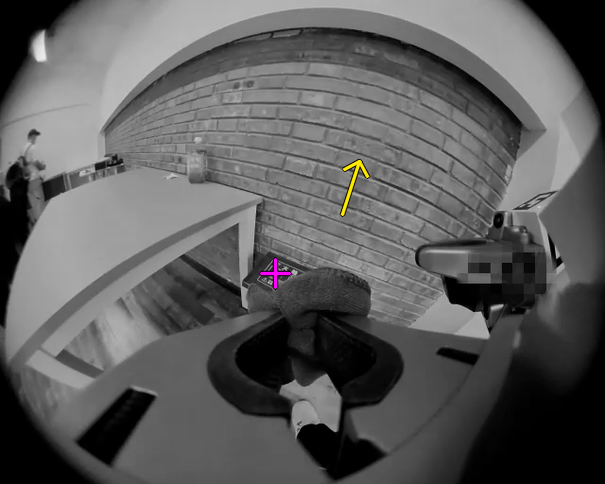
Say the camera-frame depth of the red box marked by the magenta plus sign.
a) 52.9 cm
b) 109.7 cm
a) 52.9 cm

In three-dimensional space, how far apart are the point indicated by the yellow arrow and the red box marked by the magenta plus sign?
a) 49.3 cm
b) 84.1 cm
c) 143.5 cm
a) 49.3 cm

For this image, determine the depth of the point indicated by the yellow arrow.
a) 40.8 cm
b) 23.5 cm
a) 40.8 cm

